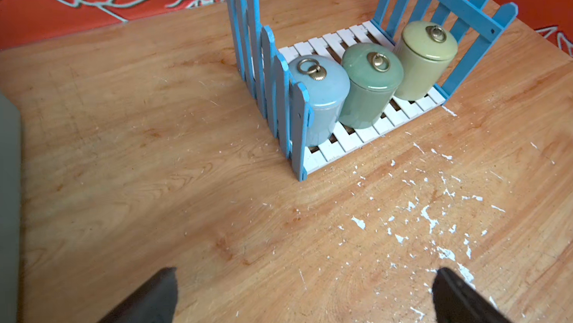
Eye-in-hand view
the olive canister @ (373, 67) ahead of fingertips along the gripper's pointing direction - 25 cm
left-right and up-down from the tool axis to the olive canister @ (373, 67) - 9 cm to the right / 1 cm up
